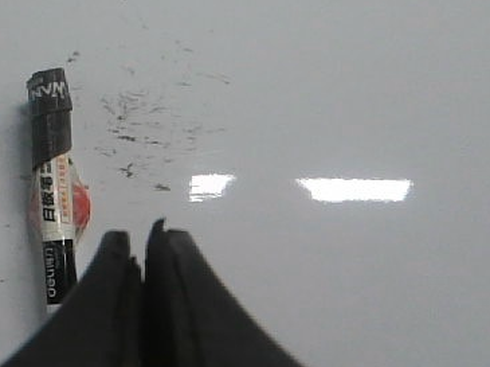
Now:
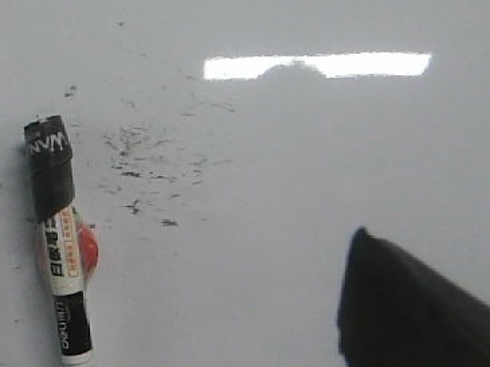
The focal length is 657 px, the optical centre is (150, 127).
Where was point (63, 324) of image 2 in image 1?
[51, 271]
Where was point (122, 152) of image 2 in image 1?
[120, 116]
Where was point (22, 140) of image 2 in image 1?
[23, 97]
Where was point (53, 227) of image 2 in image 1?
[48, 172]
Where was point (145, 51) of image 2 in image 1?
[146, 23]
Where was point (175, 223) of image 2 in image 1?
[167, 188]
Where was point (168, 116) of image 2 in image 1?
[165, 84]
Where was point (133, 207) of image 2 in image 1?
[127, 170]
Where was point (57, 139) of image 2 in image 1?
[58, 87]
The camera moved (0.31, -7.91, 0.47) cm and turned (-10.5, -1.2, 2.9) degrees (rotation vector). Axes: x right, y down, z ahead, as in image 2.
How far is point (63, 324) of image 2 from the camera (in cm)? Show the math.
In image 1: (51, 271)
Lens distortion: small
With the camera's turn undone = (51, 271) rotated by (10.5, 1.2, -2.9) degrees = (71, 153)
Shift in y = 153 − 324 = -171 px
Pixels from centre = 153 − 127 = 26 px
Depth = (focal length × move down − pixels from centre × move ahead) / shift = (657 × (-7.91) − 26 × 0.47) / (-171) = (-5196.87 − 12.22) / (-171) = -5209.09 / (-171) = 30.5 cm
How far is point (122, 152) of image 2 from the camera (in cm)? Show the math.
In image 1: (120, 116)
Lens distortion: small
With the camera's turn undone = (120, 116) rotated by (10.5, 1.2, -2.9) degrees = (130, -5)
Shift in y = -5 − 152 = -157 px
Pixels from centre = -5 − 127 = -132 px
Depth = (focal length × move down − pixels from centre × move ahead) / shift = (657 × (-7.91) − (-132) × 0.47) / (-157) = (-5196.87 − (-62.04)) / (-157) = -5134.83 / (-157) = 32.7 cm
